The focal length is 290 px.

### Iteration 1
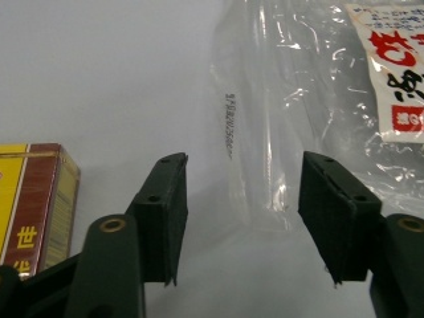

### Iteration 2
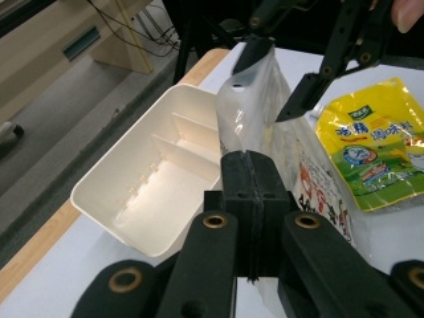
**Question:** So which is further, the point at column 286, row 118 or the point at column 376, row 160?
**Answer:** point at column 376, row 160

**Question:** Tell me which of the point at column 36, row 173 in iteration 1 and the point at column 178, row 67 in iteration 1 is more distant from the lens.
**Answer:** point at column 178, row 67 in iteration 1

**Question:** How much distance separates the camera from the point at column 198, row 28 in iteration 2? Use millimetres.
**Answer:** 1478

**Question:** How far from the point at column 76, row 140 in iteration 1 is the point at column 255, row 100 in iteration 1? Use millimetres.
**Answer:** 93

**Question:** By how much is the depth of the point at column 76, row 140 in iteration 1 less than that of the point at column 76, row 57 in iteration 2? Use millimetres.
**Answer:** 1248

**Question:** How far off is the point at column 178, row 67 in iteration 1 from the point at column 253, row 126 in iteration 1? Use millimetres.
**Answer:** 56

